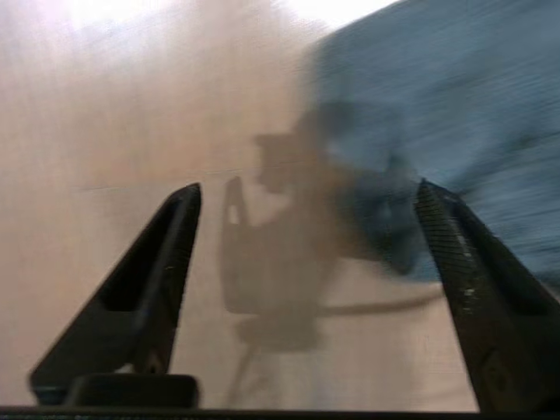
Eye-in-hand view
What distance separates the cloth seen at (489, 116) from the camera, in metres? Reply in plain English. The cloth seen at (489, 116) appears at a camera distance of 0.157 m.
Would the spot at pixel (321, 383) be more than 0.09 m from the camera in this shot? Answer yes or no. Yes.
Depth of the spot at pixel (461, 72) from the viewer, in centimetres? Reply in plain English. The spot at pixel (461, 72) sits 15.3 cm from the camera.
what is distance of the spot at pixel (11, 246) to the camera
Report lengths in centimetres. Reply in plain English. The spot at pixel (11, 246) is at a depth of 21.7 cm.
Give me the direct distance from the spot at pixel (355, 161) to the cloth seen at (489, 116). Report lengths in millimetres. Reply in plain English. Taking depth into account, the spot at pixel (355, 161) and the cloth seen at (489, 116) are 59 mm apart.
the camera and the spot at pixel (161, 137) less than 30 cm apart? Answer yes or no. Yes.
